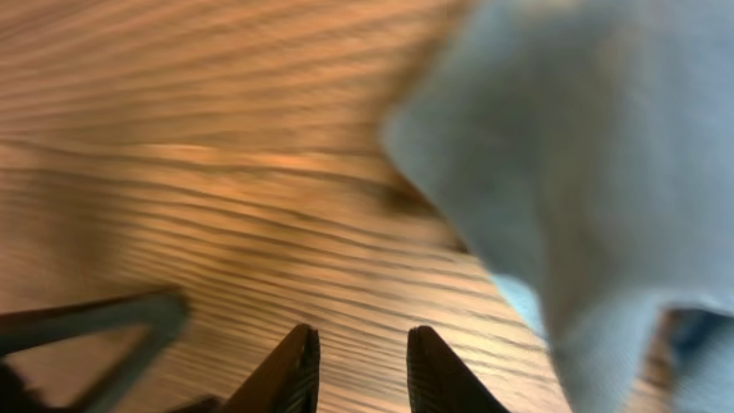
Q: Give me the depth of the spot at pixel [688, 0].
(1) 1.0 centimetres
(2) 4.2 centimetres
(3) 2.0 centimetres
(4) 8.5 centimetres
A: (4)
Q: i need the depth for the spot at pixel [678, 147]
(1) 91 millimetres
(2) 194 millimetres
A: (1)
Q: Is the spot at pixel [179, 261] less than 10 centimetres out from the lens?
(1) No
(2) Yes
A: (1)
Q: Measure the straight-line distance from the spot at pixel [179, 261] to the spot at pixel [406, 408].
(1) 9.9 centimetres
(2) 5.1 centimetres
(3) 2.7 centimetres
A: (1)
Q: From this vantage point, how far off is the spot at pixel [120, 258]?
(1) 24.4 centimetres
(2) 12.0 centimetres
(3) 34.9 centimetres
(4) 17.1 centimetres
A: (4)
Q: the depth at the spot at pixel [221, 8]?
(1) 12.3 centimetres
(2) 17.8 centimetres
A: (1)
